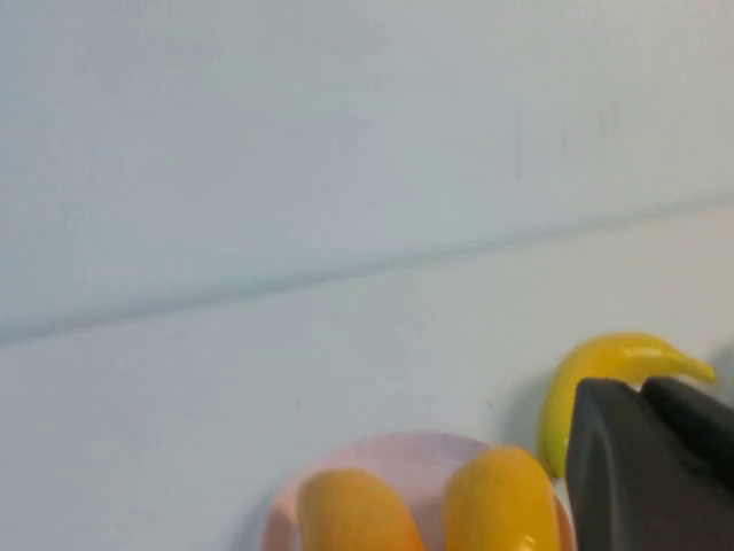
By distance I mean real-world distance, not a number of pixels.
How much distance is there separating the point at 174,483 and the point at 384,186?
395 mm

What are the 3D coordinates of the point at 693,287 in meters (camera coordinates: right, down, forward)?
(0.325, 0.003, 0.687)

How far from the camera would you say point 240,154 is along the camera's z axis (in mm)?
699

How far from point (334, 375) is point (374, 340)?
2.63 inches

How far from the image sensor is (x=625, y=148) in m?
0.822

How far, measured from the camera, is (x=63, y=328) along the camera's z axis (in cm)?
73.9

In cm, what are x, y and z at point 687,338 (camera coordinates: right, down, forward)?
(28.2, 4.6, 60.5)

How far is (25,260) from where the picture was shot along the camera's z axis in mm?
690

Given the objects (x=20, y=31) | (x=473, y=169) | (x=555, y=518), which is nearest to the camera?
(x=555, y=518)

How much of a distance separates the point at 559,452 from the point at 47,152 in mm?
517

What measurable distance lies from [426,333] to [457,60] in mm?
285

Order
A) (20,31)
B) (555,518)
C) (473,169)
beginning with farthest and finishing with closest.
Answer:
(473,169) > (20,31) > (555,518)

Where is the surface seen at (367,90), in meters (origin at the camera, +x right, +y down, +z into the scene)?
(0.005, -0.197, 0.703)

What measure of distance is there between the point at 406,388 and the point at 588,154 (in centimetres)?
40.5

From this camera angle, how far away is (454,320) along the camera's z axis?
0.677 metres

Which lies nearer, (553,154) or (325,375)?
(325,375)

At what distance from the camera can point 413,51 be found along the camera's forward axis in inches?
27.44

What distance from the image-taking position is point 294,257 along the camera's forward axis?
0.775 m

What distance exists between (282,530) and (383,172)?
43.3 cm

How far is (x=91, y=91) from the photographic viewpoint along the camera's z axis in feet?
2.069

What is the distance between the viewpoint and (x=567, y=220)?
84.7cm

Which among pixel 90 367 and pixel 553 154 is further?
pixel 553 154
